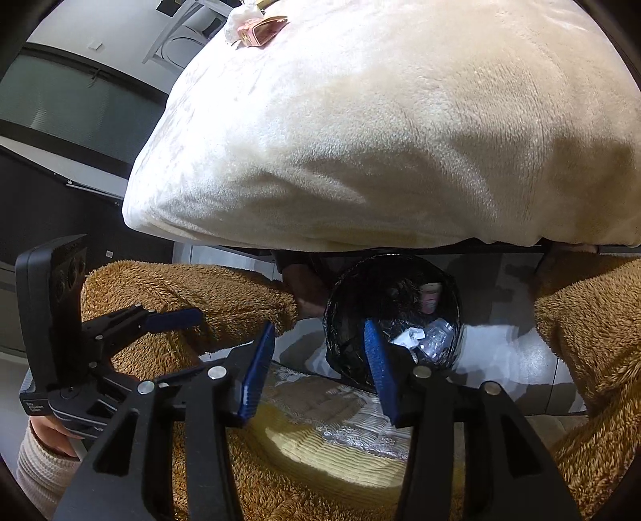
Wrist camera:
Given the point at (x=252, y=401) and the point at (x=113, y=305), return the one farther from the camera.
point at (x=113, y=305)
Given 140 millimeters, is the point at (x=209, y=103) nearer the camera than that?
no
Distance from the point at (x=209, y=103) to the point at (x=235, y=153) in millimetres? No need to be exact. Leave out the unit.
100
I want the depth gap: how far behind the point at (x=256, y=85) is the point at (x=312, y=414) in millimetres? No need to be exact. Leave out the unit.
155
Who's farther from the camera here, the point at (x=266, y=424) or the point at (x=235, y=153)?
point at (x=266, y=424)
Please compute the straight-line distance between the point at (x=256, y=85) and the point at (x=266, y=424). Use millimetres. No need to be exact. Leave out the unit.
360
